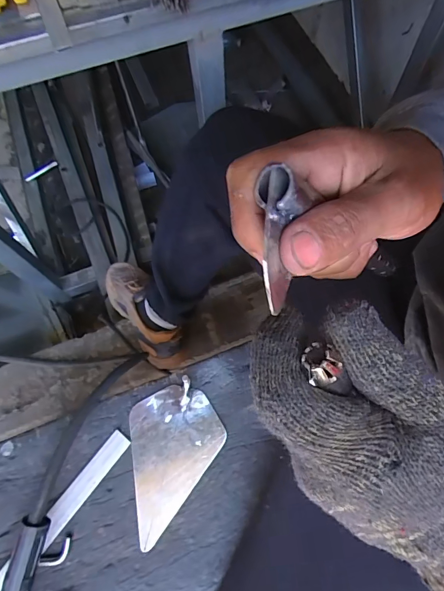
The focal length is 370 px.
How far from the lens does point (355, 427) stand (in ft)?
0.517

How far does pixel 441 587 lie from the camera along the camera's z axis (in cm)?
18.9

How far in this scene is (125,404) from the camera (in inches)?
19.38

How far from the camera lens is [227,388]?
491mm

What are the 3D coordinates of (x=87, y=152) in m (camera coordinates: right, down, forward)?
(-0.452, -0.489, 1.252)

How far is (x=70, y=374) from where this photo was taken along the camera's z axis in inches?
31.94

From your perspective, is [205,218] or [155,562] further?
[205,218]

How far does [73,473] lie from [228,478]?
187 mm

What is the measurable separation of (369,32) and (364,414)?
146.2 centimetres

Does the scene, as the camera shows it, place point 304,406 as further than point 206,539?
No

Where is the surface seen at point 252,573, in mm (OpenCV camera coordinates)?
(33, 286, 396)

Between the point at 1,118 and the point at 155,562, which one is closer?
the point at 155,562

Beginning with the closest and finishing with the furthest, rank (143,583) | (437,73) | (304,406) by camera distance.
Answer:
(304,406), (143,583), (437,73)

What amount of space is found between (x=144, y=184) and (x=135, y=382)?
880 mm

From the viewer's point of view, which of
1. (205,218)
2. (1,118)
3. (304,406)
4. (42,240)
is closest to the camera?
(304,406)

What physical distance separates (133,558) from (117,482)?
81mm

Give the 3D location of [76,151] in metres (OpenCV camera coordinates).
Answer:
(-0.478, -0.479, 1.221)

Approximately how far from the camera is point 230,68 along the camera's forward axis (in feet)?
4.781

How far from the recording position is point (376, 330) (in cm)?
16.5

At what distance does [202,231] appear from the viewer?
1.860 feet

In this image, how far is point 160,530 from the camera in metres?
0.445

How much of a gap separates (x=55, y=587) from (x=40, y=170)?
1123 mm

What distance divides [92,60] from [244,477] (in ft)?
1.968
